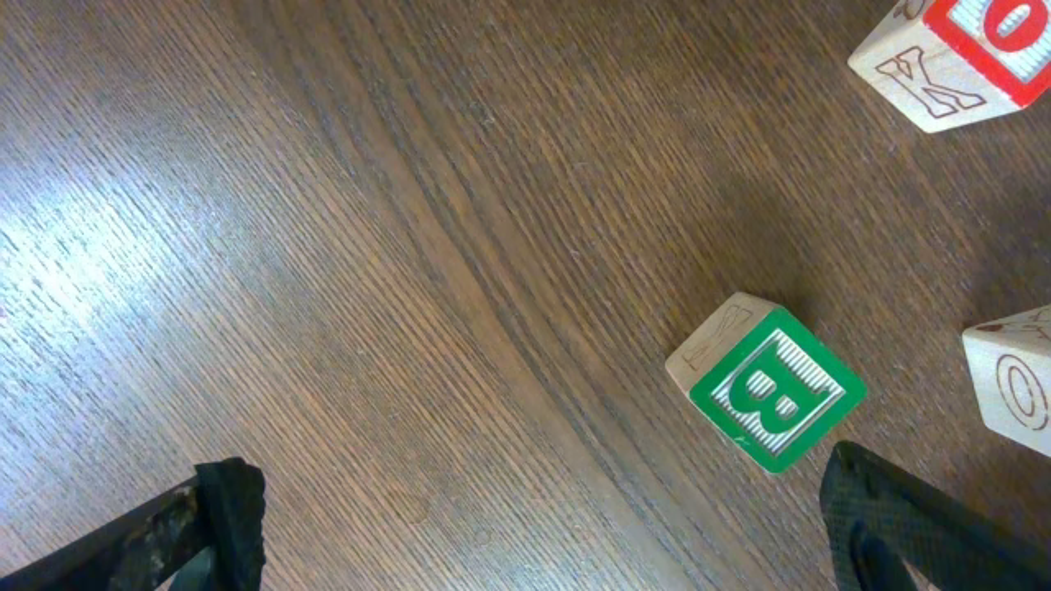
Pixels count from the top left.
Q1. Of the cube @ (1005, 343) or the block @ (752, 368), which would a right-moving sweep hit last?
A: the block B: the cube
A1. B

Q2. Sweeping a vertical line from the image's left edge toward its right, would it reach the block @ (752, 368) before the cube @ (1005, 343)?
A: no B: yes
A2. B

